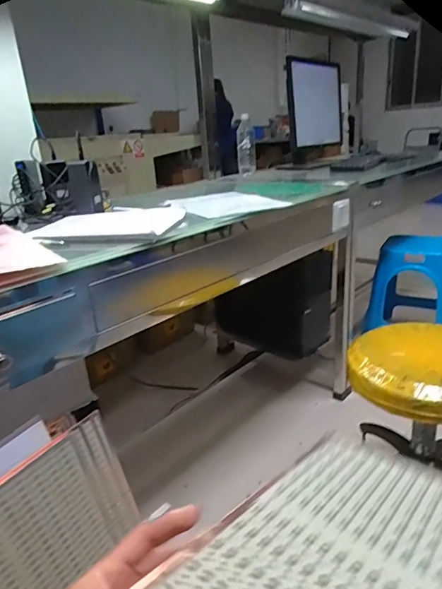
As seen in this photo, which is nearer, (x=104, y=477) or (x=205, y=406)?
(x=104, y=477)

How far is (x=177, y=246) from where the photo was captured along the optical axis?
79.2cm

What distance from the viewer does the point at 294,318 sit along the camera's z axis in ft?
6.65

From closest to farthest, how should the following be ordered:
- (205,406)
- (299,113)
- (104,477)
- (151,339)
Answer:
(104,477) < (205,406) < (299,113) < (151,339)

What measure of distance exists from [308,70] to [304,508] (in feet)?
5.46

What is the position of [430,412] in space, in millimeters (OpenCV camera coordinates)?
(374, 210, 753)

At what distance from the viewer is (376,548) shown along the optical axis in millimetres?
299

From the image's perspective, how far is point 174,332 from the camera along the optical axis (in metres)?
1.94

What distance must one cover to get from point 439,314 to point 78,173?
1.40 metres

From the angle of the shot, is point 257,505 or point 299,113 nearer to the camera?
point 257,505

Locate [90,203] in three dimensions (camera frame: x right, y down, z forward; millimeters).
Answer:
(-308, -216, 994)

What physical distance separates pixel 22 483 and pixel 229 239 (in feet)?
1.91

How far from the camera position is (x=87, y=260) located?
657mm

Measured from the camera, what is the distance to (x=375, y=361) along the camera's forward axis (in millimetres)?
872

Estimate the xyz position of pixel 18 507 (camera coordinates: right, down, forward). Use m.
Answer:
(-0.276, 0.290, 0.573)

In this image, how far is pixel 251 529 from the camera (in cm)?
30.8

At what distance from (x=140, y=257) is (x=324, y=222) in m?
0.63

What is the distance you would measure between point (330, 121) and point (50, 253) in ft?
4.75

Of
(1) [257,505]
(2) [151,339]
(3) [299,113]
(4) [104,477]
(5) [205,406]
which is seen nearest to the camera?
(1) [257,505]

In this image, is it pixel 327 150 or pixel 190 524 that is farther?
pixel 327 150

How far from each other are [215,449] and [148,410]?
341 millimetres

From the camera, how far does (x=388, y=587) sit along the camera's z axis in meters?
0.27

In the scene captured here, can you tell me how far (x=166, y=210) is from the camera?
1.04m
